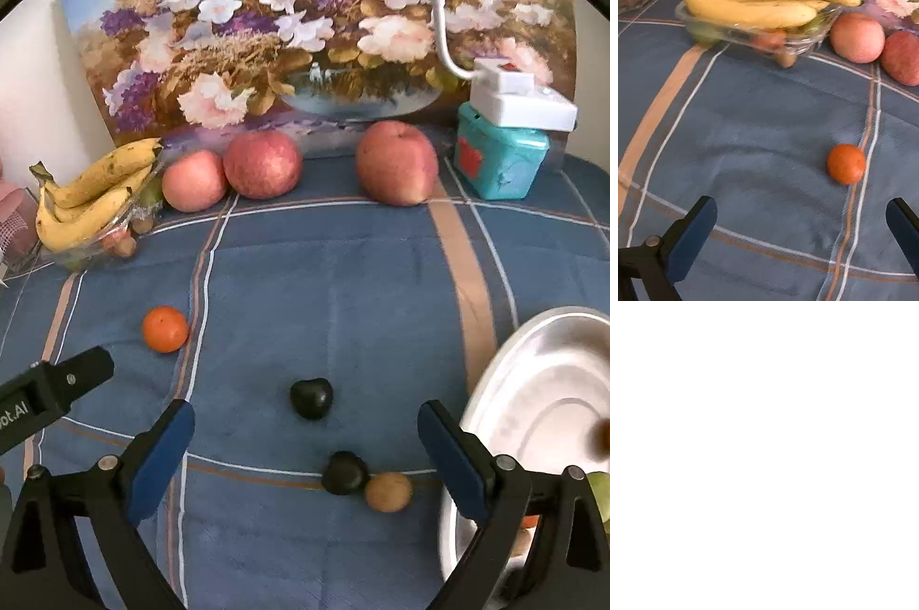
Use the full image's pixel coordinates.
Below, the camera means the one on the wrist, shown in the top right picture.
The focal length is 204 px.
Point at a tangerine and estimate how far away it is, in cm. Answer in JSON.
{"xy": [846, 164], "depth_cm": 17.1}
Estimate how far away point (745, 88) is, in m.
0.212
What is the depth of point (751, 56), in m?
0.231
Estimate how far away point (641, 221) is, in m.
0.136
